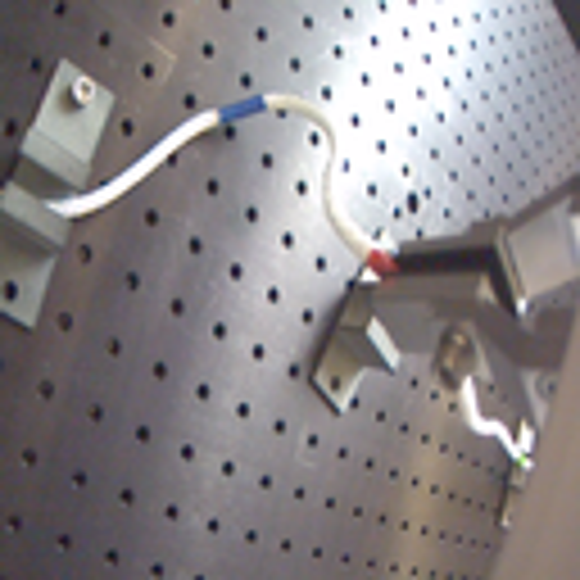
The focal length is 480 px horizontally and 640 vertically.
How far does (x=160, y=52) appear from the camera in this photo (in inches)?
8.68

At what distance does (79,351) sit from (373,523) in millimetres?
208

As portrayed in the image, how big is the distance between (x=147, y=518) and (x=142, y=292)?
8.5 centimetres

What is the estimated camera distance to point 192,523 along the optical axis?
0.234m

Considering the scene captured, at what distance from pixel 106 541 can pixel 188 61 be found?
0.185 m

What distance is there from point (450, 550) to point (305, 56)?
0.999ft

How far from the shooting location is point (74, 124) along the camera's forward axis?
0.624 feet

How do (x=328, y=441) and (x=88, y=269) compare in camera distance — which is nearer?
(x=88, y=269)

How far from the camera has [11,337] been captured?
7.24 inches

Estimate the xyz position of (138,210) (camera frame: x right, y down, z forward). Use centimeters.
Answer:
(-7.4, -3.0, 21.7)

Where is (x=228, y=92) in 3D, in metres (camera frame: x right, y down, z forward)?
(-0.035, -0.080, 0.243)

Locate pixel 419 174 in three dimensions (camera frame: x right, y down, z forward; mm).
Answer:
(88, -63, 326)

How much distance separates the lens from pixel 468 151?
0.360 meters

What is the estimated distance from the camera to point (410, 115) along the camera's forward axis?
0.320 meters

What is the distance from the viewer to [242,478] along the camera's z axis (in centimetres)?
25.0

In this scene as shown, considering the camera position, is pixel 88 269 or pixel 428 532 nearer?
pixel 88 269

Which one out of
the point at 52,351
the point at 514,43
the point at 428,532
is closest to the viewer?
the point at 52,351

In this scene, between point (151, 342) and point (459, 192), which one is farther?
point (459, 192)

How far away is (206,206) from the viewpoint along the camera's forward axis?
0.237 m

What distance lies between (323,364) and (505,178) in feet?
0.765

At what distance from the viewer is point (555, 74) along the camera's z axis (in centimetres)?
46.1

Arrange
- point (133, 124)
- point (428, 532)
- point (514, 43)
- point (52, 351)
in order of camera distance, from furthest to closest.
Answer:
point (514, 43) > point (428, 532) > point (133, 124) > point (52, 351)
